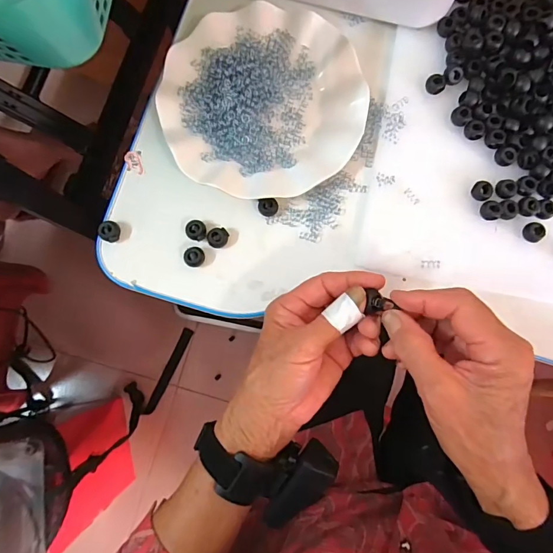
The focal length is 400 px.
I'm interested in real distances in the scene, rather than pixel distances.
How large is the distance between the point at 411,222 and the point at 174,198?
21.8 centimetres

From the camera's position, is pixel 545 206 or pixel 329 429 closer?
pixel 545 206

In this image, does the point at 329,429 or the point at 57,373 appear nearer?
the point at 329,429

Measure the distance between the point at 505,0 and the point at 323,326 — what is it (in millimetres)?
359

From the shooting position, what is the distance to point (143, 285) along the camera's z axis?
363 mm

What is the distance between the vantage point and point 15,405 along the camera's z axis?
0.956 m

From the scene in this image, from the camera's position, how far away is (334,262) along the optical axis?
36.3cm

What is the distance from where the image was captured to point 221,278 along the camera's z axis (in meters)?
0.361

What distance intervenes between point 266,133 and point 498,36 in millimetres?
231

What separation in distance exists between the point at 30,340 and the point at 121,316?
18.9 cm

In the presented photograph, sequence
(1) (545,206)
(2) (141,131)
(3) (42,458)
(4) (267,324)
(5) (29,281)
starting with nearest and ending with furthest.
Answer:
(4) (267,324) < (1) (545,206) < (2) (141,131) < (3) (42,458) < (5) (29,281)

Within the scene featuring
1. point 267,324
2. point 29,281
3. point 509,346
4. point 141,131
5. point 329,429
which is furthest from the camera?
point 29,281

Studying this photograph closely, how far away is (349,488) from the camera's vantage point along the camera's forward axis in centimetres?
42.1

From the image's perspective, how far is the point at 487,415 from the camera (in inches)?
8.89

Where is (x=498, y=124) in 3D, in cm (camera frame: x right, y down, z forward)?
(20.3, -13.9, 35.2)

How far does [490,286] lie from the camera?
1.147ft

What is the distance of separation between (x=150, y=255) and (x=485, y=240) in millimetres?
301

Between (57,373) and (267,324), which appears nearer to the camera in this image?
(267,324)

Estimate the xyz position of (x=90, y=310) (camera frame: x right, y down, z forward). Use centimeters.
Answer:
(-43.7, 7.9, 97.4)

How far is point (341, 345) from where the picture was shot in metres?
0.314

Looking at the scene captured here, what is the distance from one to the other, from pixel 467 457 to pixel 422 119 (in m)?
0.284

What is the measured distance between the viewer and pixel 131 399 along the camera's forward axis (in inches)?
38.55

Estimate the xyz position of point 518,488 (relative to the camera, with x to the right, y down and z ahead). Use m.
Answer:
(0.144, 0.126, 0.235)
